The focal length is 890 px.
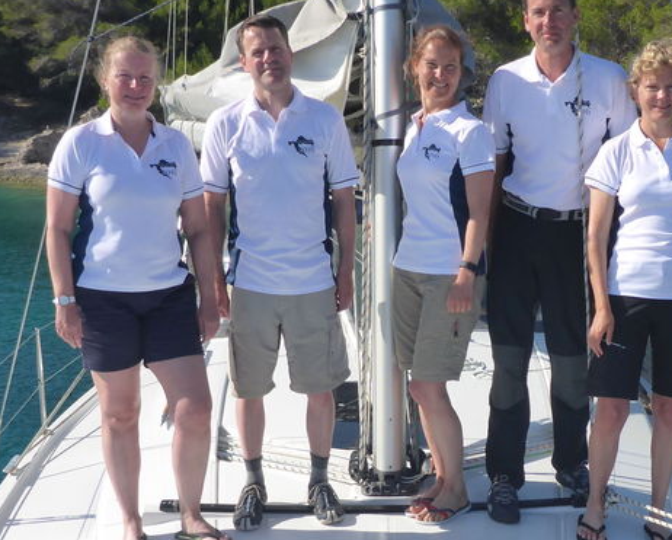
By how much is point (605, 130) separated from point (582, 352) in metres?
0.80

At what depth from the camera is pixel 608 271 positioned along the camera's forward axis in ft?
9.41

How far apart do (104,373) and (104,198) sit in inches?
21.7

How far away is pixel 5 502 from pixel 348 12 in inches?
97.3

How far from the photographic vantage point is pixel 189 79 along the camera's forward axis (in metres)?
5.27

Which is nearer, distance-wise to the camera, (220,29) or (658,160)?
(658,160)

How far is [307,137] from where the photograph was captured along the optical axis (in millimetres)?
2988

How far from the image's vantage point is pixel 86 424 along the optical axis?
489 centimetres

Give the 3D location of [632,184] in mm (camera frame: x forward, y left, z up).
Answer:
(2782, -942, 274)

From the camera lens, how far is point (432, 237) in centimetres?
296

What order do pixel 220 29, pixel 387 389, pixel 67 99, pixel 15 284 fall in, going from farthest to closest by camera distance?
pixel 67 99, pixel 220 29, pixel 15 284, pixel 387 389

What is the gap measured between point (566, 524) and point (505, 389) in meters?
0.51

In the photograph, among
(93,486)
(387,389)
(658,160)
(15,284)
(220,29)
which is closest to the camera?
(658,160)

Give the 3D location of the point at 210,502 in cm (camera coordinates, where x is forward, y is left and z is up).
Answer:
(330, 45, -85)

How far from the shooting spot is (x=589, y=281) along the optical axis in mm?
3037

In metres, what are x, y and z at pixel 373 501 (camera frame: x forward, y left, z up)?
(3.26, -0.14, -0.85)

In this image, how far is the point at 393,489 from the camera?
334 cm

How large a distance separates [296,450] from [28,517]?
1.11 m

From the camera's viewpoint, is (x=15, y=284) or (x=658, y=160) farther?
(x=15, y=284)

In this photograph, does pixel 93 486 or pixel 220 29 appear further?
pixel 220 29

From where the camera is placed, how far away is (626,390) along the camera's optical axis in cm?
286

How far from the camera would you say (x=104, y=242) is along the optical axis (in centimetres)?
284

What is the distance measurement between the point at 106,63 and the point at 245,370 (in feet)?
3.60
